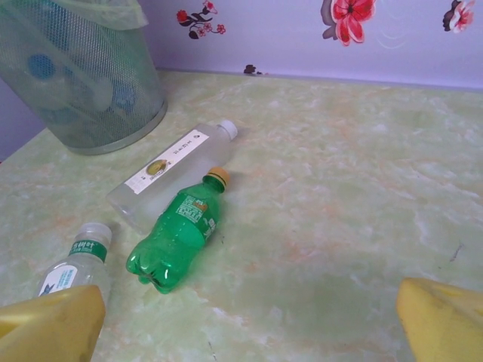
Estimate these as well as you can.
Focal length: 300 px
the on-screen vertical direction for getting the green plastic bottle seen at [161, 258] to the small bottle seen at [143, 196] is up
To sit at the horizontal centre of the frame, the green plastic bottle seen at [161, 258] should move right.
